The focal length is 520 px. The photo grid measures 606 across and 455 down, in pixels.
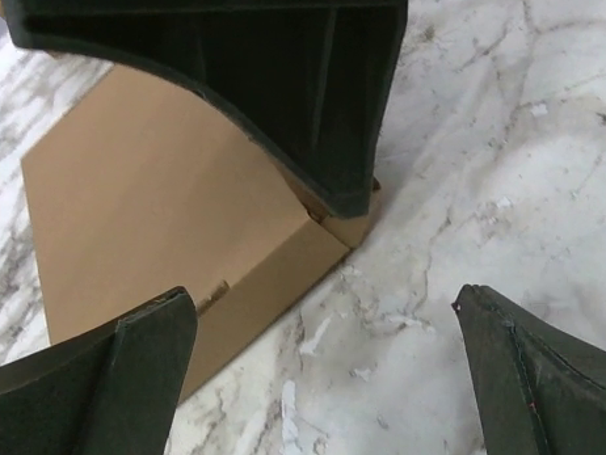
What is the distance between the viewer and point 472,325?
0.137 metres

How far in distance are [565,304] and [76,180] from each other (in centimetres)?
24.4

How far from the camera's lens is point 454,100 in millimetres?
225

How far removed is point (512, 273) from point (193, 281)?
0.392 feet

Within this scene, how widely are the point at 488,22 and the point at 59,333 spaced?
0.239 m

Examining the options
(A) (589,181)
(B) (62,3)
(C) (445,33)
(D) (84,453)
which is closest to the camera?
(D) (84,453)

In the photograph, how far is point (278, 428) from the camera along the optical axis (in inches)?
7.72

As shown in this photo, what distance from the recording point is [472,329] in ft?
0.448

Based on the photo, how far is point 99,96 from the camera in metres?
0.311

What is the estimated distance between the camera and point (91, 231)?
254mm

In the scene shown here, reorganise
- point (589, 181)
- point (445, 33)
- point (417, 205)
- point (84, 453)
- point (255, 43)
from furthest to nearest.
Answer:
point (445, 33)
point (417, 205)
point (589, 181)
point (255, 43)
point (84, 453)

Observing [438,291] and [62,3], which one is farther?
[438,291]

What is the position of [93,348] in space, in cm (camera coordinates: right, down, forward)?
(-3.9, 2.2, 9.9)

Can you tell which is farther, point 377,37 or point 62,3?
point 377,37

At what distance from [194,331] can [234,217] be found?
0.217 feet

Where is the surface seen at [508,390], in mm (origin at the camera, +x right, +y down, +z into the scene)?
(44, 35, 105)

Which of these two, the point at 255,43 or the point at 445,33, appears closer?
the point at 255,43

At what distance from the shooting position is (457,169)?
0.208 metres

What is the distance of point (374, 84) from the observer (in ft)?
0.536

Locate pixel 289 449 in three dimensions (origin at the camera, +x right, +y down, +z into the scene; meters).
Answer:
(-0.005, 0.082, 0.190)

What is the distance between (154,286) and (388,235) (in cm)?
9.7

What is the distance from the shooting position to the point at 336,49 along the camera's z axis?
15.8 cm

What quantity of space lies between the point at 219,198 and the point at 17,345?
0.173m
